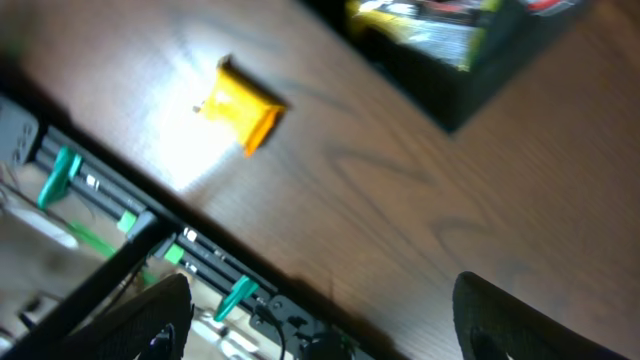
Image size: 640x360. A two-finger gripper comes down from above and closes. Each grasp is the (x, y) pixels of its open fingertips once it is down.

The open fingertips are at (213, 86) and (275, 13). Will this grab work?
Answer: No

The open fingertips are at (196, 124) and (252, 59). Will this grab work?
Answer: Yes

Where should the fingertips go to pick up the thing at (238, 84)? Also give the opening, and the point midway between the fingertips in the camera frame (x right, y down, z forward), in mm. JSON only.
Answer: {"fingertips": [[222, 133], [258, 76]], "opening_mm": 68, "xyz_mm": [-74, -70, 312]}

